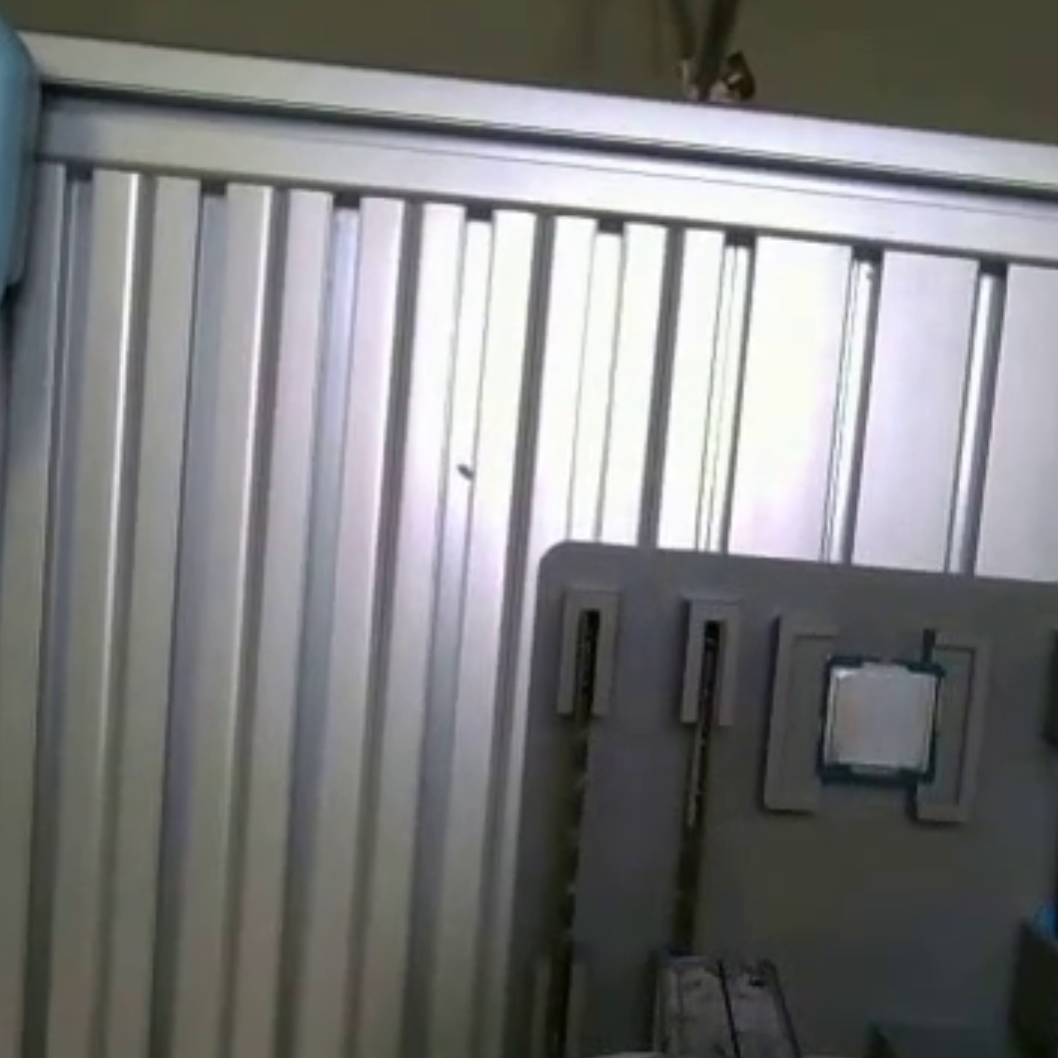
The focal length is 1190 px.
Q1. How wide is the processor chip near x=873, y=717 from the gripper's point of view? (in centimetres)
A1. Around 3 centimetres across.

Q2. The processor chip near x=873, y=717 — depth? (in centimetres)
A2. The camera is 36 centimetres from the processor chip near x=873, y=717.

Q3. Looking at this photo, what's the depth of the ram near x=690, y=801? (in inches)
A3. The depth is 14 inches.

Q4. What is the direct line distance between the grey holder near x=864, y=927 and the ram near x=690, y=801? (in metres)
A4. roughly 0.07 metres

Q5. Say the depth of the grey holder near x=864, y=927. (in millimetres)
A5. That's 373 millimetres.

